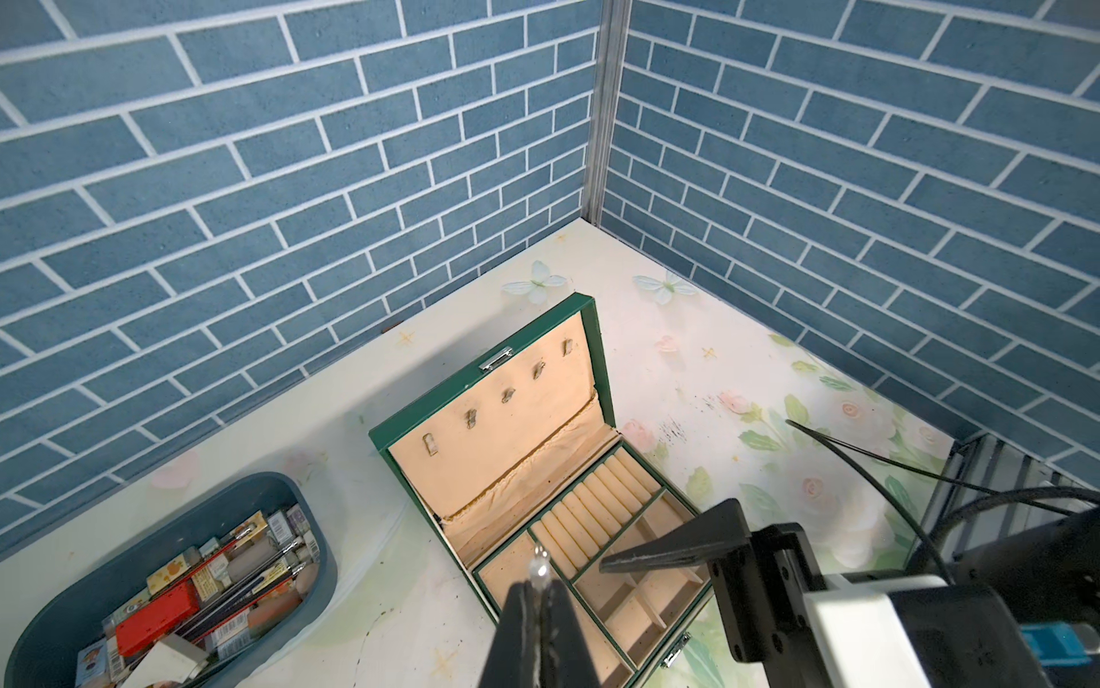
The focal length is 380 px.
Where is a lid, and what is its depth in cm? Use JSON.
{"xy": [467, 431], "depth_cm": 34.9}
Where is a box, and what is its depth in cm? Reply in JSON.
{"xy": [513, 462], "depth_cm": 40.3}
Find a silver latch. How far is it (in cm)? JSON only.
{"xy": [685, 636], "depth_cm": 37.5}
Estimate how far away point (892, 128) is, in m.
0.452
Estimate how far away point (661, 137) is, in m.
0.664
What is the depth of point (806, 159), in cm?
52.8
